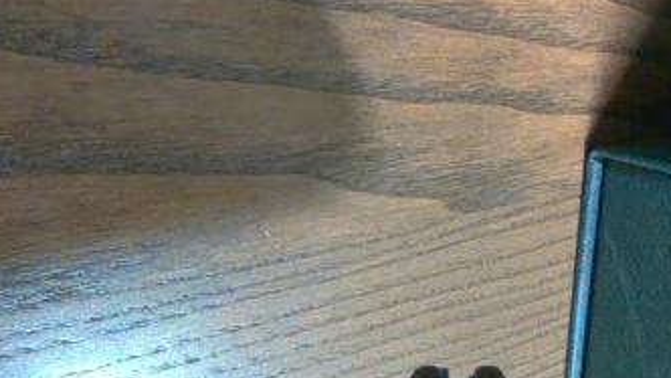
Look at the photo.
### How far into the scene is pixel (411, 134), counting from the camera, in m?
Roughly 0.125m.

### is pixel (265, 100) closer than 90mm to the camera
No.

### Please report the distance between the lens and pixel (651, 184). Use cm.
Roughly 13.2cm.

